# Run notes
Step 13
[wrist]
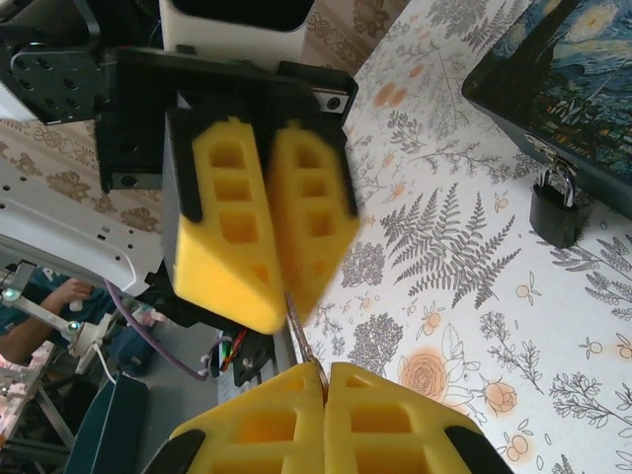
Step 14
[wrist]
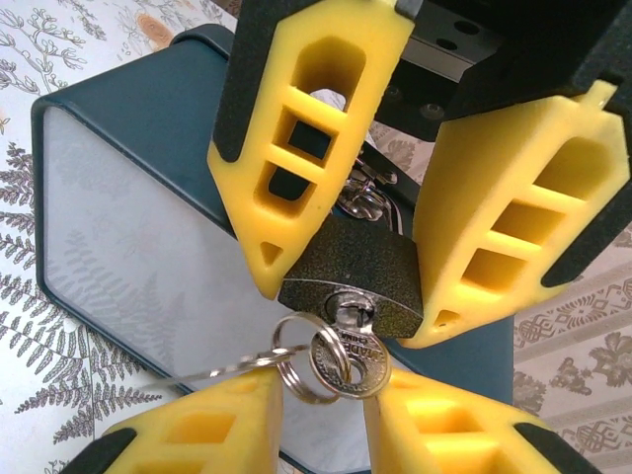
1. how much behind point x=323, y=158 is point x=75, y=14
22.5 cm
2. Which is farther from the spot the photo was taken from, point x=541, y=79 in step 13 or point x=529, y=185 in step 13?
point x=529, y=185 in step 13
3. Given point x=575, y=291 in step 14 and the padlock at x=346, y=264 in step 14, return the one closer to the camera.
the padlock at x=346, y=264 in step 14
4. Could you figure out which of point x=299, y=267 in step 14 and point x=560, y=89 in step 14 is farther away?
point x=299, y=267 in step 14
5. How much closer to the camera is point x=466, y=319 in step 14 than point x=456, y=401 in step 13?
15.8 cm
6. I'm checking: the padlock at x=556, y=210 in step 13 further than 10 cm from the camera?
yes
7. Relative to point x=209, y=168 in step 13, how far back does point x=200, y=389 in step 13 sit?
43.9 cm
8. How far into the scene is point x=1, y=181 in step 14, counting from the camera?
19.5 cm
